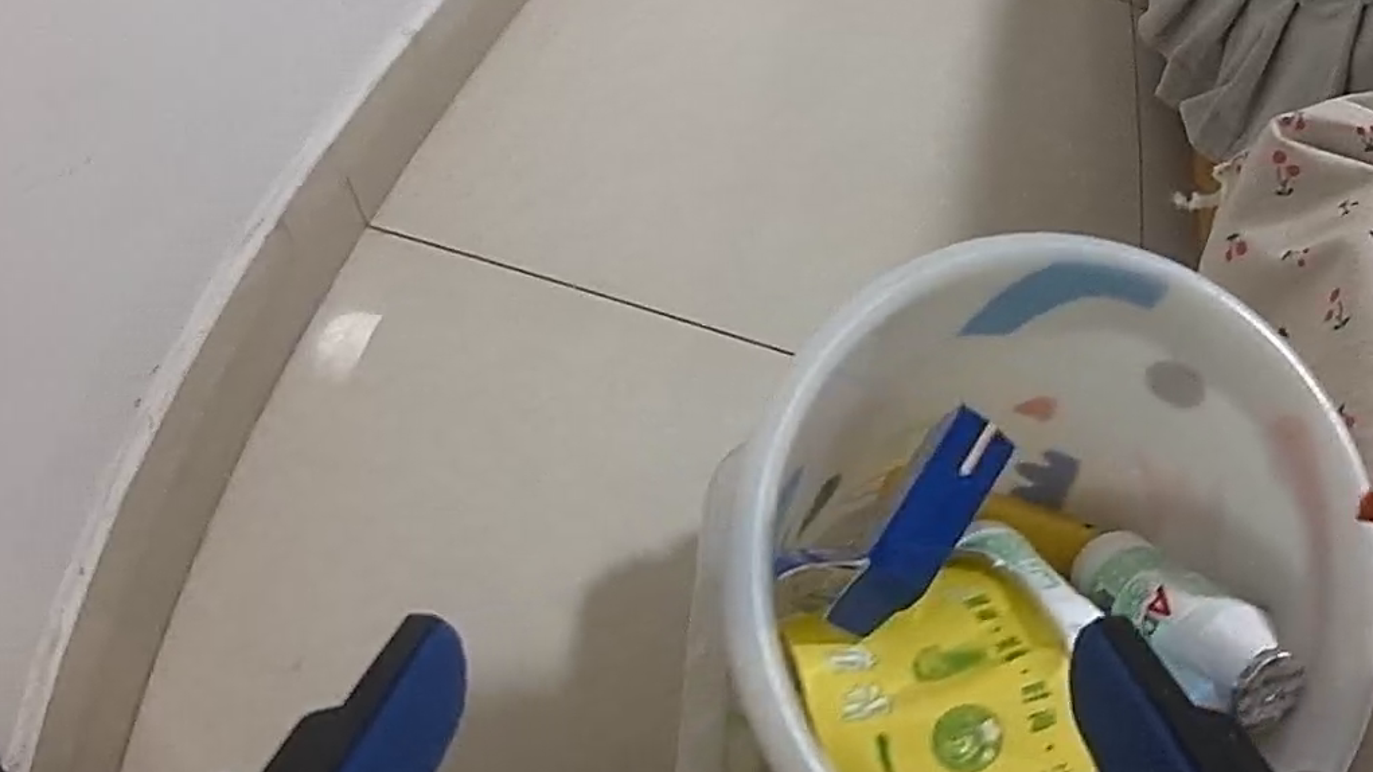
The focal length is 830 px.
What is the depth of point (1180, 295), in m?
0.217
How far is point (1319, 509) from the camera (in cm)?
20.3
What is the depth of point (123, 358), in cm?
34.2
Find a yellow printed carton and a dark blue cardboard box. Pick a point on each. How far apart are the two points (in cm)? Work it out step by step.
Yellow printed carton: pixel (935, 720), depth: about 18.0 cm
Dark blue cardboard box: pixel (921, 518), depth: about 19.8 cm
Offset in the image plane: about 4.6 cm
Depth offset = 19.8 - 18.0 = 1.8 cm
Straight-line distance = sqrt(offset in the image plane^2 + depth offset^2) = sqrt(4.6^2 + 1.8^2) = 4.9 cm
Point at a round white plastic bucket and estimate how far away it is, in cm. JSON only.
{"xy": [1325, 505], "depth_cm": 20.0}
